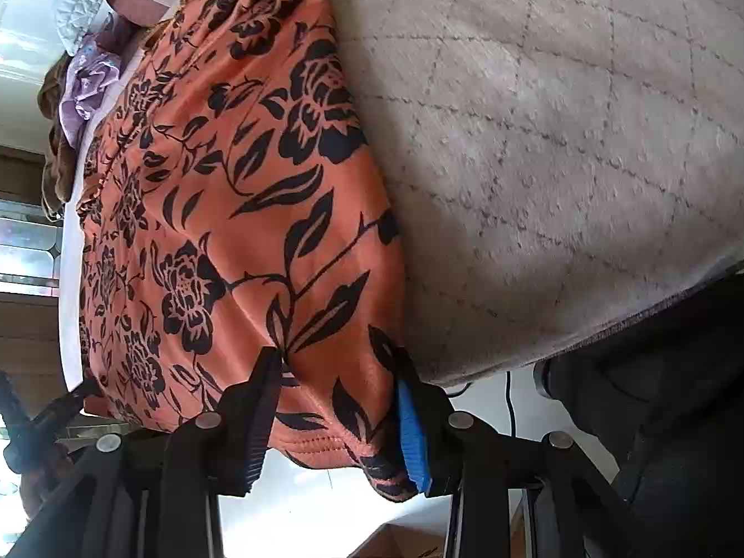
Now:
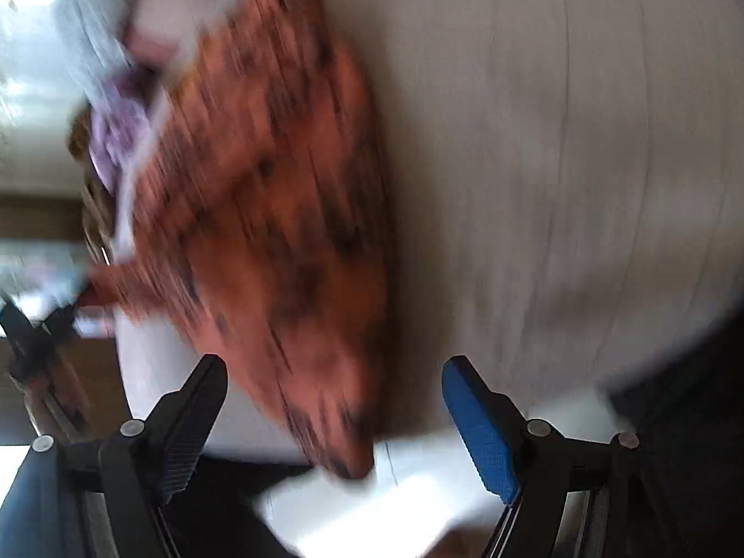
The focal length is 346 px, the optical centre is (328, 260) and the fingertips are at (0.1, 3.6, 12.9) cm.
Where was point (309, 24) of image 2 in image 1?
out of view
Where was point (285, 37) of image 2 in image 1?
out of view
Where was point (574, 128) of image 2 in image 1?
[532, 44]
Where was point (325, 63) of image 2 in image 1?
[296, 0]
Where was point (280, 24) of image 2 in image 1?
out of view
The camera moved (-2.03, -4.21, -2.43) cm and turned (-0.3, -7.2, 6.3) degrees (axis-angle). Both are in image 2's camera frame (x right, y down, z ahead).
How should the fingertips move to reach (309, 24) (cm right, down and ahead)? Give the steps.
Same point in image 1: out of view, so can't triangulate
Depth ~ 22.0 cm
Right of the camera ~ -1.4 cm
Down from the camera ~ -18.2 cm
Offset = (right, down, depth) - fingertips = (-1.4, -18.2, 22.0) - (0.1, 3.6, 12.9) = (-1.5, -21.8, 9.1) cm
If I closed now, would that point be between the fingertips? no
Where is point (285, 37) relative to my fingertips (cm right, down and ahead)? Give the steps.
Same point in image 1: out of view, so can't triangulate
Depth ~ 23.4 cm
Right of the camera ~ -3.5 cm
Down from the camera ~ -18.1 cm
Offset = (right, down, depth) - fingertips = (-3.5, -18.1, 23.4) - (0.1, 3.6, 12.9) = (-3.6, -21.7, 10.5) cm
If I closed now, would that point be between the fingertips? no
